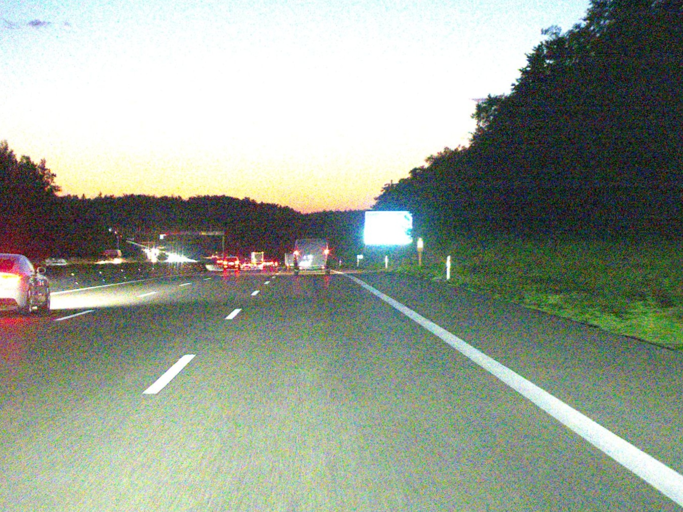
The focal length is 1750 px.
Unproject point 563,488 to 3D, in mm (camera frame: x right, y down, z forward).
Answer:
(1413, 1470, 11108)

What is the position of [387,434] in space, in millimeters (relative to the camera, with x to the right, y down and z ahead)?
(368, 1423, 13963)

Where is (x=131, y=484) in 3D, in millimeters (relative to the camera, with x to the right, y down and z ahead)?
(-1332, 1437, 11033)

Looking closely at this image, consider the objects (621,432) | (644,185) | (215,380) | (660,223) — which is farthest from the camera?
(644,185)

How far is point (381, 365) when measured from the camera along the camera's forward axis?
21715 millimetres

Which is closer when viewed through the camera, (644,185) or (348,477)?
(348,477)

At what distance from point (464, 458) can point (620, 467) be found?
1.10 meters

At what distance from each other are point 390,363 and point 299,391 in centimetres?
435

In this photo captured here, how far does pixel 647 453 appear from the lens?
13007 mm

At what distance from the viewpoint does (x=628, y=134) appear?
7155 cm

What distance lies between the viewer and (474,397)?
17469 mm

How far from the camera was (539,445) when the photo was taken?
13.4m

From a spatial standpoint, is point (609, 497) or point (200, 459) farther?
point (200, 459)

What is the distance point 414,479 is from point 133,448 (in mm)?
2700

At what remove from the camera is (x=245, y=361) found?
2256 centimetres

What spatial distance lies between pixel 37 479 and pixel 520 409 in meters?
6.19

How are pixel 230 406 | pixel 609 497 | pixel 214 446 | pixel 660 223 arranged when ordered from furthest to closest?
1. pixel 660 223
2. pixel 230 406
3. pixel 214 446
4. pixel 609 497

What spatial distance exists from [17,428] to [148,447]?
1801mm

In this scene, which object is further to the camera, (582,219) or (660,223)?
(582,219)

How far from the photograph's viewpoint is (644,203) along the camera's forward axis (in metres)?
71.4

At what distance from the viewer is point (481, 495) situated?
10644mm

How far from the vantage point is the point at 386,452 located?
1280 centimetres

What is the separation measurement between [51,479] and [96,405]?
5053 millimetres
